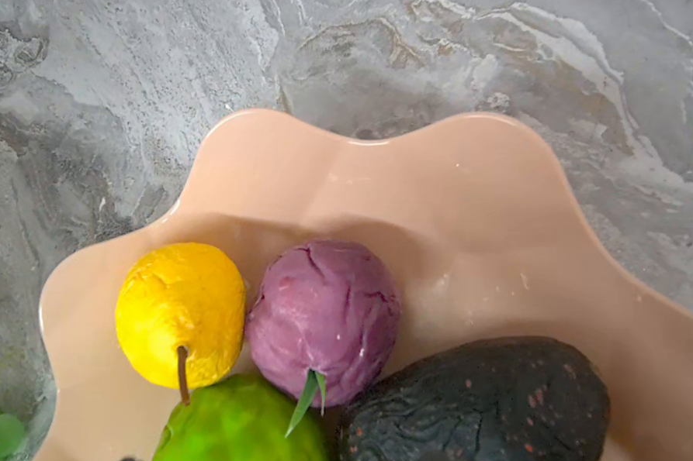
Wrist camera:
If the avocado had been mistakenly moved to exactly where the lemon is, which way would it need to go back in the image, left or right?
right
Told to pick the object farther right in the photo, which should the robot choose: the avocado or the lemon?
the avocado
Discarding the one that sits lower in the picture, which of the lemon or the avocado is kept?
the lemon
